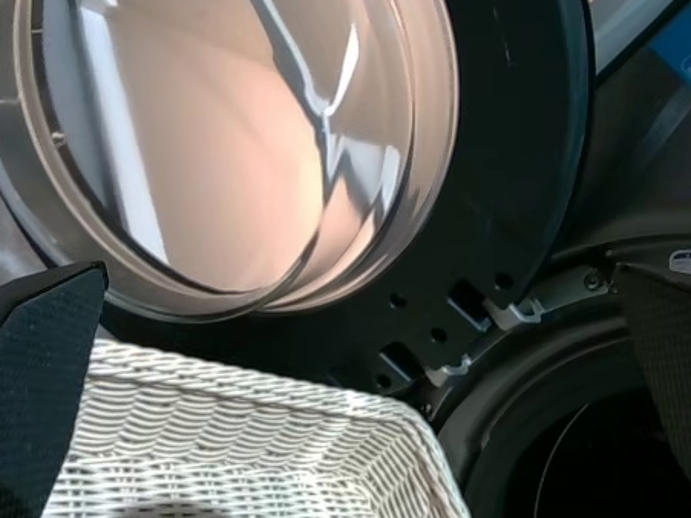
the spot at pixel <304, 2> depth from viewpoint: 28 cm
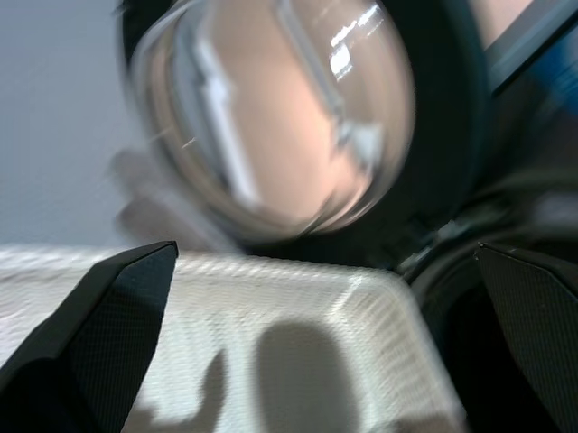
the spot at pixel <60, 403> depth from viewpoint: 6 cm
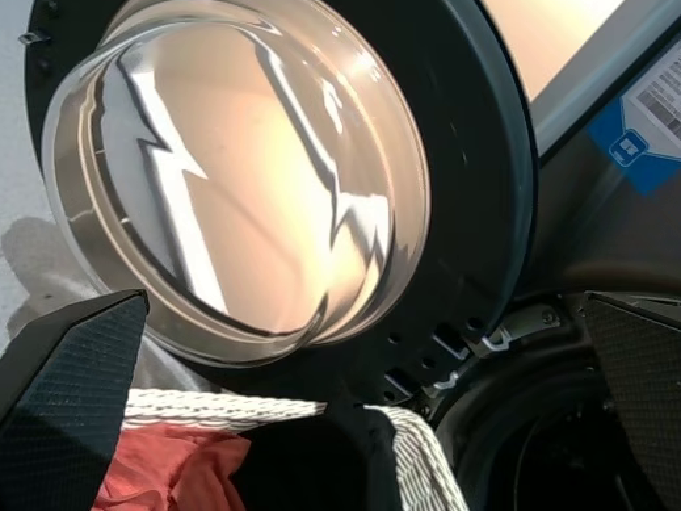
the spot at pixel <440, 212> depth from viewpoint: 32 cm
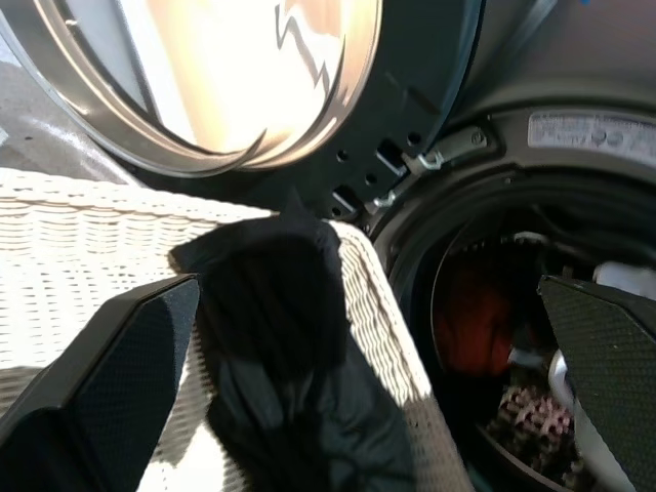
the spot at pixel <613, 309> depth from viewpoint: 8 cm
